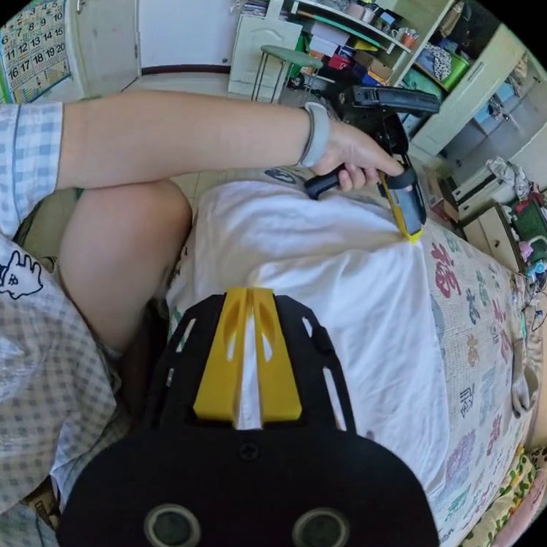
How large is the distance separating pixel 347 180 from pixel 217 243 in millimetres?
170

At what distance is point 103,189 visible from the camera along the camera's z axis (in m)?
0.151

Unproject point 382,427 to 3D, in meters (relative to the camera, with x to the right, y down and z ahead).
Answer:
(0.140, 0.183, 0.187)

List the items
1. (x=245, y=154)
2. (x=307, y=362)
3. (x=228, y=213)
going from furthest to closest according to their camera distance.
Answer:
(x=228, y=213) → (x=245, y=154) → (x=307, y=362)

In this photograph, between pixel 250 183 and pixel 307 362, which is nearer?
pixel 307 362

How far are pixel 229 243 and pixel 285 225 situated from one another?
0.062m

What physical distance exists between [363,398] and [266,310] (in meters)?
0.185

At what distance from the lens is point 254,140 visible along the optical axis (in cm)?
16.1

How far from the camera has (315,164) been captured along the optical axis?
203 mm

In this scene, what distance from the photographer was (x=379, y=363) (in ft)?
0.690

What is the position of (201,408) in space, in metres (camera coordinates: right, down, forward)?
(-0.022, 0.042, 0.053)

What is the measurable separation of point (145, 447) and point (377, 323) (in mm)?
246

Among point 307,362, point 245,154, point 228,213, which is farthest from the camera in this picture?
point 228,213

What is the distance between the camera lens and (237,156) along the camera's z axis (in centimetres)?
17.0

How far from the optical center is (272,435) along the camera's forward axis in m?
0.044

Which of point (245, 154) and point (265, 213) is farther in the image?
point (265, 213)

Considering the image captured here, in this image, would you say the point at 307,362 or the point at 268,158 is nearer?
the point at 307,362

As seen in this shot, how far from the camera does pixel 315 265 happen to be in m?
0.211

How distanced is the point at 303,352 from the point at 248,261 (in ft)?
0.442

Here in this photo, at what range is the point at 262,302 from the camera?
0.339ft

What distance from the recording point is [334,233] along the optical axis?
0.787 ft

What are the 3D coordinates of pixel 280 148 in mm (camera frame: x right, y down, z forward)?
(9, -118, 174)

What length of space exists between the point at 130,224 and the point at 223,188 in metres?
0.116
